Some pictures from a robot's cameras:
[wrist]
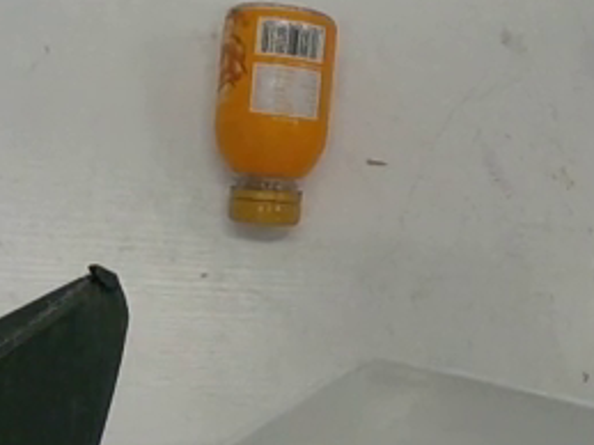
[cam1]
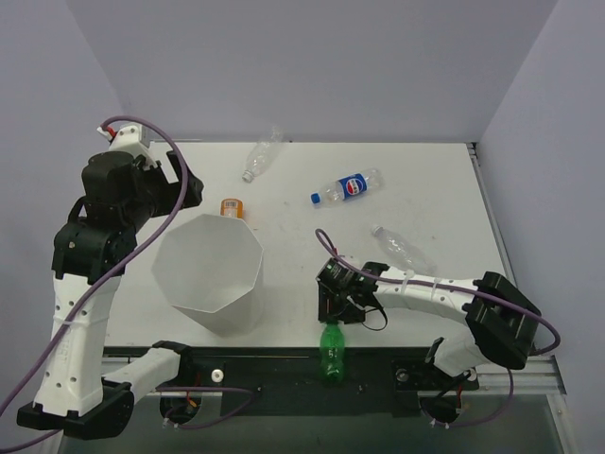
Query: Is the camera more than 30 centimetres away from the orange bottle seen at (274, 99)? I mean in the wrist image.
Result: yes
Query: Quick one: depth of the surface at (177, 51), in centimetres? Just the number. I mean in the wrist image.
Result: 54.1
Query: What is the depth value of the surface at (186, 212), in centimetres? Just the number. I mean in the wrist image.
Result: 52.3
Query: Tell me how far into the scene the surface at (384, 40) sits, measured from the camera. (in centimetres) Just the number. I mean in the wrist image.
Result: 56.6
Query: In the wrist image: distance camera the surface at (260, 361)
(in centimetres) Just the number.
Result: 51.3
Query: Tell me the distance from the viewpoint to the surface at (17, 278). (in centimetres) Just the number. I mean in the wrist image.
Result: 50.0
